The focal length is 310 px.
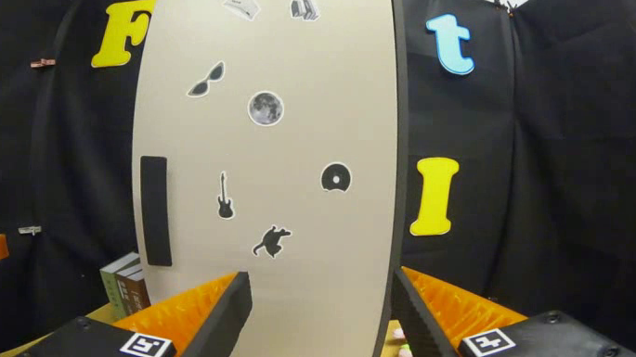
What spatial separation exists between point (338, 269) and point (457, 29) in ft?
3.37

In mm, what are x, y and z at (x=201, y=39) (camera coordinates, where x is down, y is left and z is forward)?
(-189, 144, 307)

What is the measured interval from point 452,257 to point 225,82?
39.71 inches

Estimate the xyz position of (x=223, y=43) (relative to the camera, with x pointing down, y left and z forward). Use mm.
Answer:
(-185, 118, 316)

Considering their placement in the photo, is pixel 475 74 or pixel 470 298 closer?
pixel 470 298

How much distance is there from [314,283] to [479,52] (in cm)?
106.2

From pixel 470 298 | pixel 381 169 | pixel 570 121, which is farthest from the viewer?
pixel 570 121

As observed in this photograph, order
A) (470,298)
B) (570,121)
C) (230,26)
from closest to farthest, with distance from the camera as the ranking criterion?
(470,298), (230,26), (570,121)

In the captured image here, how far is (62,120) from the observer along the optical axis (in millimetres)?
654

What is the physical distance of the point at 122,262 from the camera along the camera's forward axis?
1.716 feet

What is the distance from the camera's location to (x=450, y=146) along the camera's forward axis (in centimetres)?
93.8

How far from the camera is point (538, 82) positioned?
81.2 cm

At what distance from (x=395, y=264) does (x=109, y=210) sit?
807 millimetres

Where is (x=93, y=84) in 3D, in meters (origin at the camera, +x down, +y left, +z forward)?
(-0.299, 0.700, 0.686)

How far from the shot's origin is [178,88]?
308mm

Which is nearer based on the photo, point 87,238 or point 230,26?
point 230,26

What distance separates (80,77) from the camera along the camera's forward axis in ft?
2.19

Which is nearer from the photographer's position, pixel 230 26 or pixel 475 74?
pixel 230 26

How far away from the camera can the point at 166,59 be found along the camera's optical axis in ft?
0.97

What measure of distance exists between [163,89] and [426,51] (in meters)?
0.89

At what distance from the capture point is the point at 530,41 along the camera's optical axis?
2.681 feet

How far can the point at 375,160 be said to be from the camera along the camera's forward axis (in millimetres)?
396

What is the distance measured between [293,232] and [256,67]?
0.24 meters
